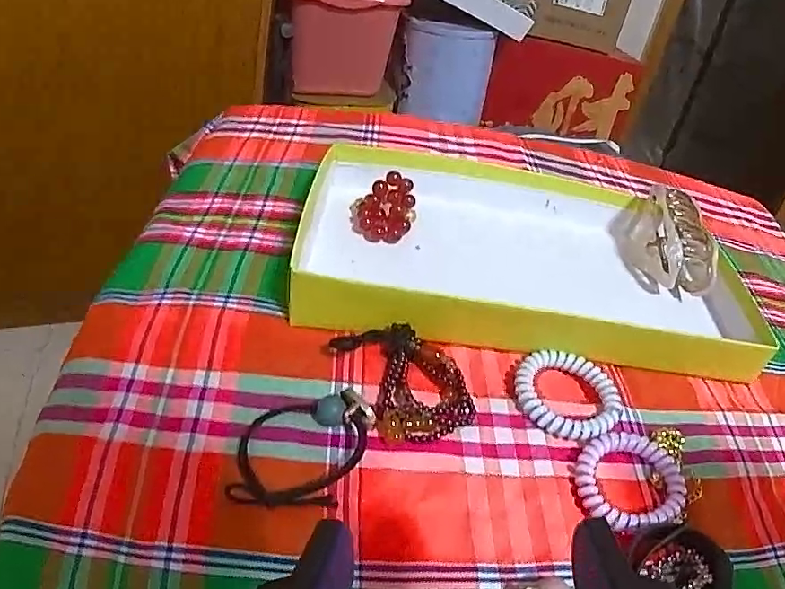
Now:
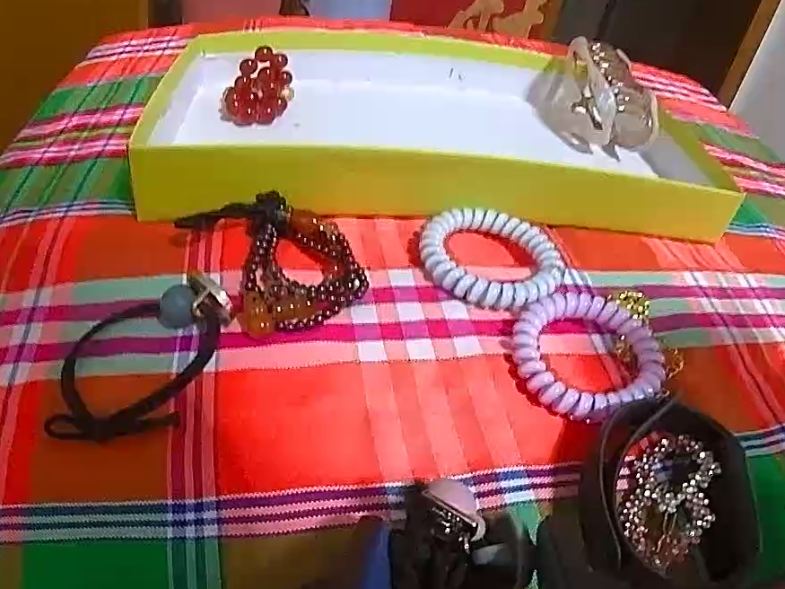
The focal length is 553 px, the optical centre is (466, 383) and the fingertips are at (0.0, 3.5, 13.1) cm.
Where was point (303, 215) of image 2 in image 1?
[428, 346]
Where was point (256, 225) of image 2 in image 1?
[391, 349]
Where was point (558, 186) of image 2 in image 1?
[626, 339]
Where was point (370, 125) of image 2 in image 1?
[477, 254]
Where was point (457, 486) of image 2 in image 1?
[530, 574]
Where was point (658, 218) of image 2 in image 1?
[704, 364]
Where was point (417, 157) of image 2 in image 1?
[518, 311]
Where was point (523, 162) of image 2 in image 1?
[599, 320]
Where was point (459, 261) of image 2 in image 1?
[543, 398]
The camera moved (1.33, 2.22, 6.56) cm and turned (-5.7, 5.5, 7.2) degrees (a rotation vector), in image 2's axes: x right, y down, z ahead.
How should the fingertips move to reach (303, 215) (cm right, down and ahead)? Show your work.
Match in image 1: (428, 346)
Lens distortion: too large to triangulate
Depth ≈ 18.6 cm
Right of the camera ≈ -5.8 cm
Down from the camera ≈ -6.0 cm
From the fingertips = (right, down, depth) − fingertips = (-5.8, -6.0, 18.6) − (0.0, 3.5, 13.1) = (-5.8, -9.5, 5.5) cm
If I closed now, would that point be between the fingertips? no
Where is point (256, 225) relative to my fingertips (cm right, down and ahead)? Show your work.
Match in image 1: (391, 349)
Lens distortion: too large to triangulate
Depth ≈ 18.4 cm
Right of the camera ≈ -7.6 cm
Down from the camera ≈ -5.7 cm
From the fingertips = (right, down, depth) − fingertips = (-7.6, -5.7, 18.4) − (0.0, 3.5, 13.1) = (-7.6, -9.2, 5.3) cm
If I closed now, would that point be between the fingertips? no
